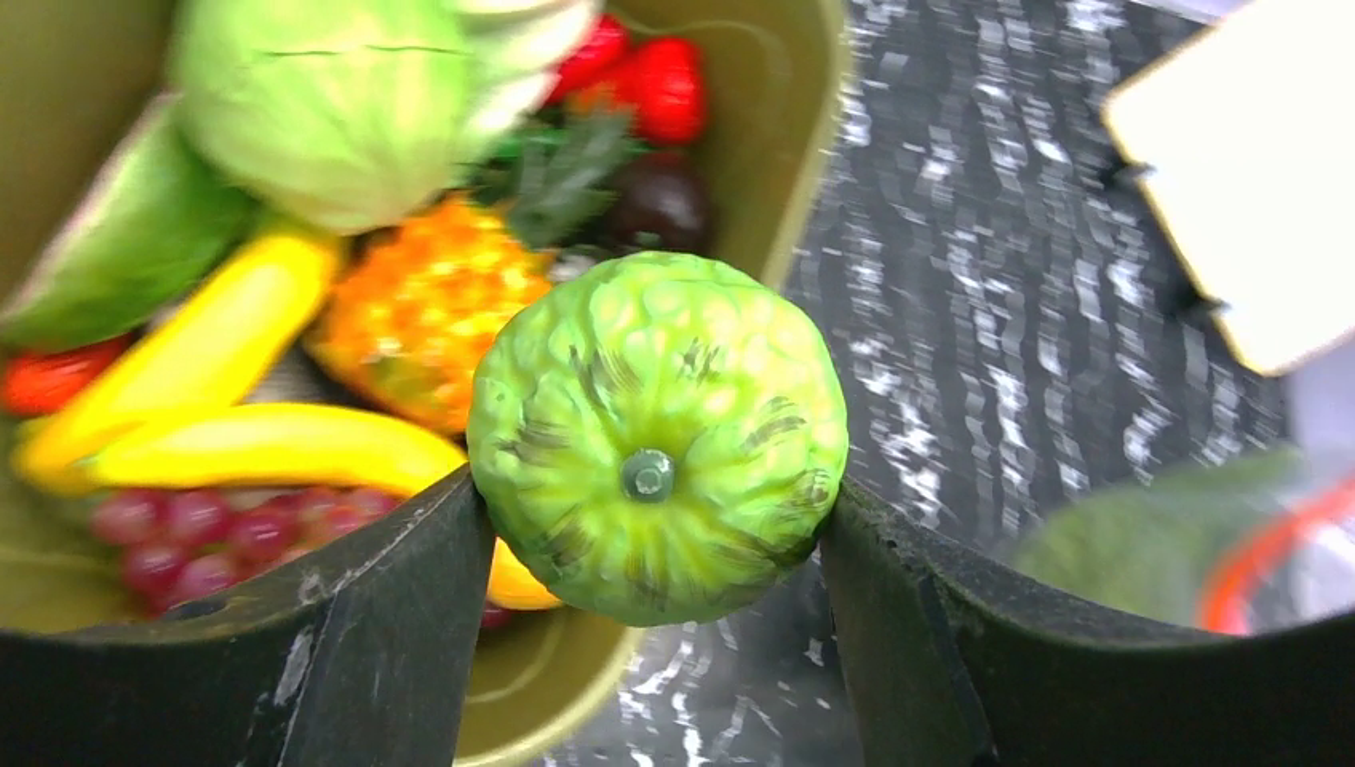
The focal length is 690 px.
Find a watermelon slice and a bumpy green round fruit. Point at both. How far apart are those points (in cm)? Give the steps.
Watermelon slice: at (157, 222), depth ≈ 24.9 cm
Bumpy green round fruit: at (655, 432), depth ≈ 11.3 cm
Offset across the image ≈ 19.6 cm
Depth offset = 24.9 - 11.3 = 13.6 cm
Straight-line distance = sqrt(offset across the image^2 + depth offset^2) = sqrt(19.6^2 + 13.6^2) = 23.9 cm
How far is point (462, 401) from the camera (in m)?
0.292
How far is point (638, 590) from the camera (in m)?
0.118
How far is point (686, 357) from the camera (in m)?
0.112
